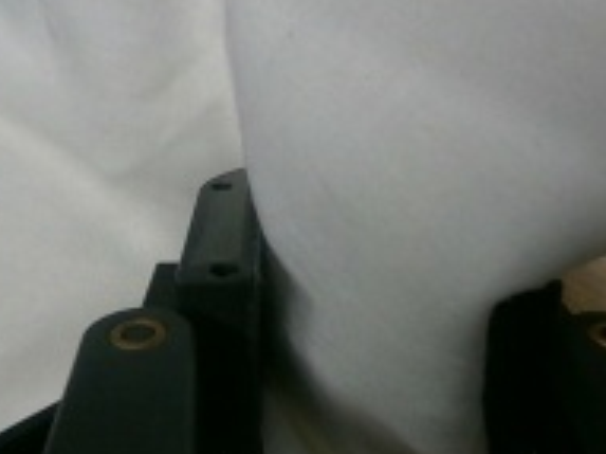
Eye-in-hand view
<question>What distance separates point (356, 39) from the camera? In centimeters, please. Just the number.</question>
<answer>7.7</answer>
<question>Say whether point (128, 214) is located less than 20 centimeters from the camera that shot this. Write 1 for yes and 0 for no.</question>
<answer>1</answer>
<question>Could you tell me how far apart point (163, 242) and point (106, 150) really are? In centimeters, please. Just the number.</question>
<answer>1.9</answer>
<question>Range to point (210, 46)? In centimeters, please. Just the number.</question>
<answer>10.3</answer>
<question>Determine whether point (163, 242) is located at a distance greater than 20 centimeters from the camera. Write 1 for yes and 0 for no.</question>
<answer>0</answer>
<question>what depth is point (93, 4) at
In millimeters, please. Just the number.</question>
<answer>110</answer>
